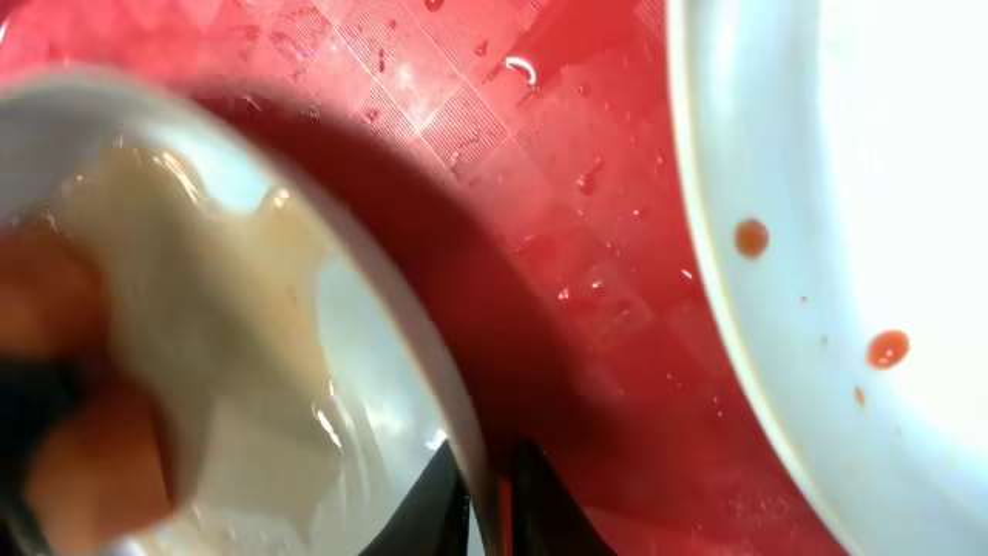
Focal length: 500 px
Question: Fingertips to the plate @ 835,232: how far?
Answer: 0.068 m

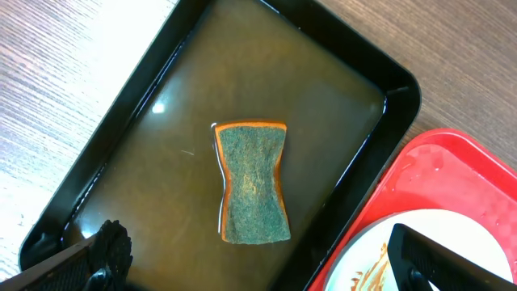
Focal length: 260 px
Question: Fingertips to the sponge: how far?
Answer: 0.098 m

